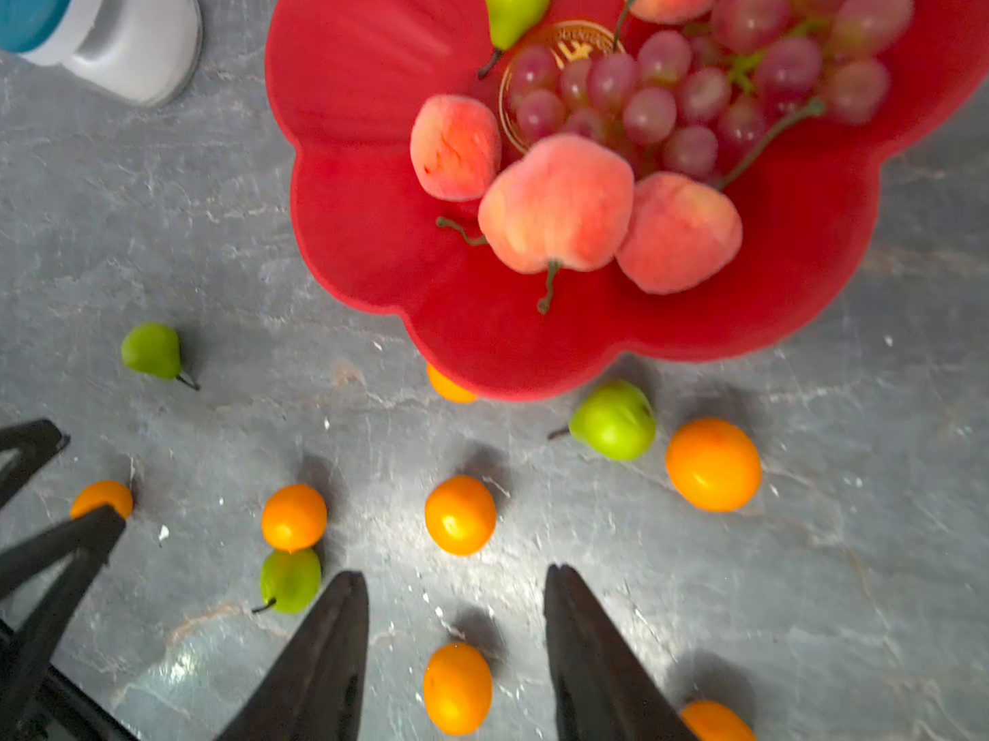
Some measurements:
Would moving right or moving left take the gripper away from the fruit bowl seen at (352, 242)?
right

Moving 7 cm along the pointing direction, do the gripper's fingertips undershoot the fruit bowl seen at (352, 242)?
yes

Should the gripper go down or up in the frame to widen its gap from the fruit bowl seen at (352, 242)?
down

